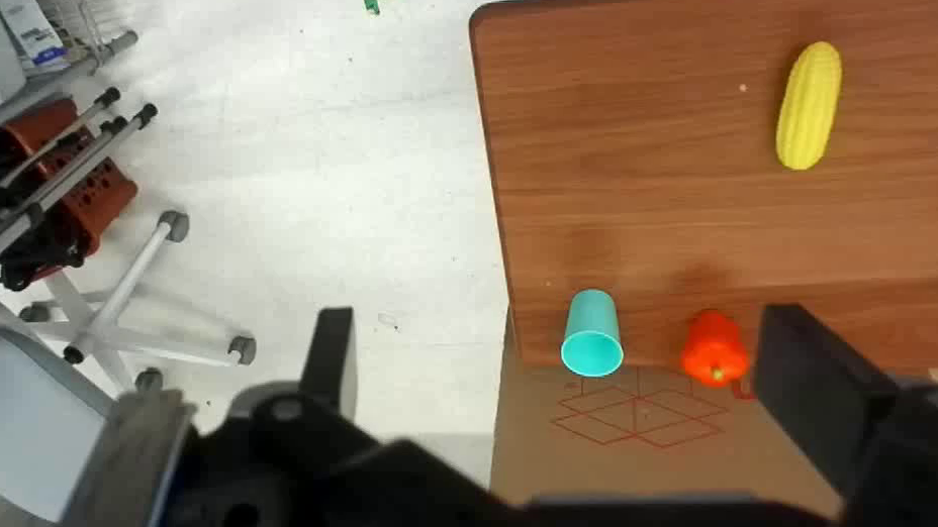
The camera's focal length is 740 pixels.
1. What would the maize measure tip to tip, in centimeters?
about 9.8 cm
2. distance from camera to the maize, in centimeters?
about 52.9 cm
